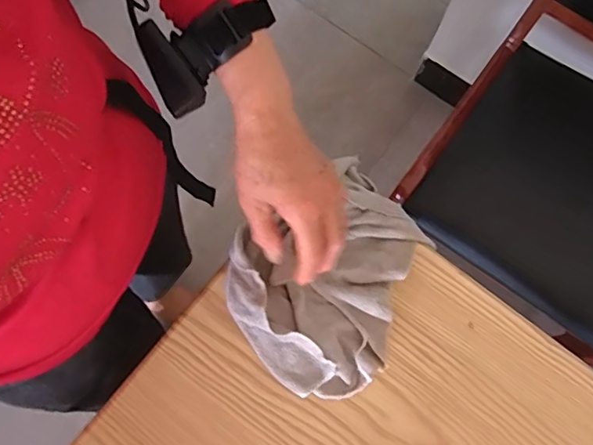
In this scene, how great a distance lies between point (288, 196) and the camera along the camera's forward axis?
0.390 metres

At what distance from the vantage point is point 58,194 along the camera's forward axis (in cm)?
27.9

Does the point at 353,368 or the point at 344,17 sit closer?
the point at 353,368

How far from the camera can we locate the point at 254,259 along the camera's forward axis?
19.08 inches

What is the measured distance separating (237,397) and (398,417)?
0.149 metres

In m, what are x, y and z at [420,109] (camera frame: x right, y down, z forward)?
(0.310, -0.284, 1.303)

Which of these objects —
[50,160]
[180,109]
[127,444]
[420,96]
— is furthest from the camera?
[420,96]

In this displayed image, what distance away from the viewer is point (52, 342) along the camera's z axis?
0.397 m

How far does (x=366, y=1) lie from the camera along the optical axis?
144.2 cm

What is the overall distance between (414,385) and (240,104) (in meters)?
0.304

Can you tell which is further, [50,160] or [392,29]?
[392,29]

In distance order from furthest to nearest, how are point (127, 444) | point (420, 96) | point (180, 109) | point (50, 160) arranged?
point (420, 96)
point (127, 444)
point (180, 109)
point (50, 160)

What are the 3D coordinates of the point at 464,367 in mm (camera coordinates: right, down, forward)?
(160, 138, 494)

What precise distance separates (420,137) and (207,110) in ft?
1.677

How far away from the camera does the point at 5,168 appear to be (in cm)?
24.1

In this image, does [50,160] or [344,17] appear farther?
[344,17]

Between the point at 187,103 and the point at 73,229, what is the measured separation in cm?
13.0

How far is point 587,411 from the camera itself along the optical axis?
48.6 centimetres

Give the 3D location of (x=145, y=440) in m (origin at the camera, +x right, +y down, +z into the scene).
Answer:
(-0.136, 0.197, 0.463)

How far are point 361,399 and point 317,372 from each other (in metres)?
0.048

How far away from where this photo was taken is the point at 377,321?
49.4 centimetres

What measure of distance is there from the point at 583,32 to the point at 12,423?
1.357 metres

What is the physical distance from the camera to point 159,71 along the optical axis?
39.3 cm
